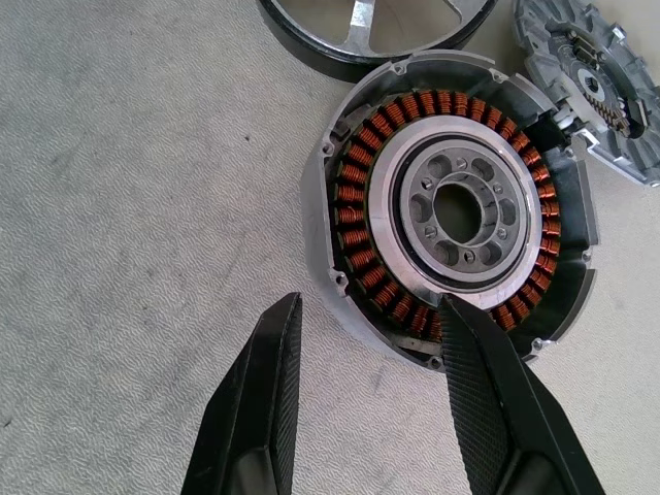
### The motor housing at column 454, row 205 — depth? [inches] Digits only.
5

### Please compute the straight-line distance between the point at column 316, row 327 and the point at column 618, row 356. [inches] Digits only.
5

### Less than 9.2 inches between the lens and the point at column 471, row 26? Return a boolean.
True

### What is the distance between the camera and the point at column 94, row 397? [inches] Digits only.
4

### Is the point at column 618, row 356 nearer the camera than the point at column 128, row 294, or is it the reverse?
point at column 128, row 294

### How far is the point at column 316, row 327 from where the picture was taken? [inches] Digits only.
5

